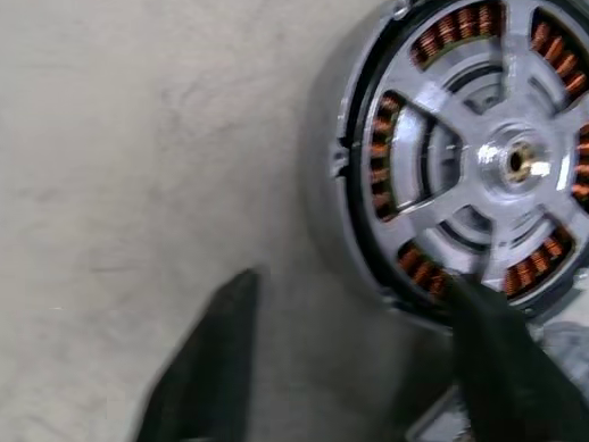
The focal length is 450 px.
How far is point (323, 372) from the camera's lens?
114mm

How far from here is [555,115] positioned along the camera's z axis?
4.35 inches

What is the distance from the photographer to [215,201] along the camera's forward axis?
0.346ft

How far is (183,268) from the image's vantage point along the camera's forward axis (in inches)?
4.11

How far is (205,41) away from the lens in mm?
102

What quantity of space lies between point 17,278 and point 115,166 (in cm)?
3.1

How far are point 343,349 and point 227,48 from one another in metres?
0.08

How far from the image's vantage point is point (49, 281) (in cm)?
9.7

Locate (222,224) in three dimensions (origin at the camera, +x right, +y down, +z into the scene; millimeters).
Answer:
(-17, 1, 106)

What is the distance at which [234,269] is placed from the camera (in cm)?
10.7

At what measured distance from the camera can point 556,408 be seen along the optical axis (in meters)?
0.06

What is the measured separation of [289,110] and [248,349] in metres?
0.06

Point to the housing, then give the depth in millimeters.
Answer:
(488, 151), 104 millimeters

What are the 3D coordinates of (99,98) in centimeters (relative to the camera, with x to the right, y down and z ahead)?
(-4.2, -2.6, 9.7)

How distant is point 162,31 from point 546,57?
0.299 ft
